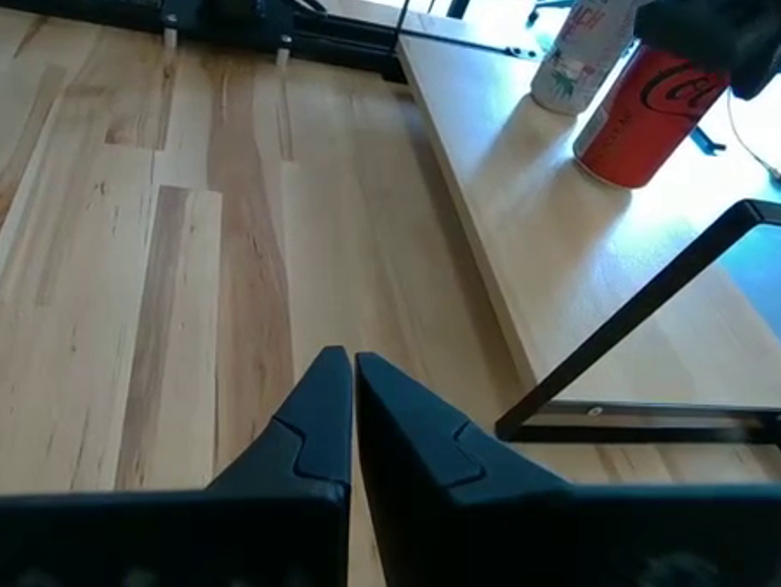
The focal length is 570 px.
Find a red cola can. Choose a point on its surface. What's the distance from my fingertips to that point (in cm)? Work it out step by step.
Where the fingertips would meet: at (366, 372), depth ≈ 10.9 cm
Red cola can: at (665, 92), depth ≈ 39.9 cm
Ahead = object depth − fingertip depth = 39.9 − 10.9 = 29.0 cm
Right of the fingertips ≈ 24.2 cm
Down from the fingertips ≈ -15.0 cm
Distance = √(ahead² + right² + down²) = √(29.0² + 24.2² + (-15.0)²) = 40.6 cm
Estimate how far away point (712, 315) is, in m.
0.37
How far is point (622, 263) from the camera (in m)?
0.38
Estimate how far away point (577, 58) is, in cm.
47.3
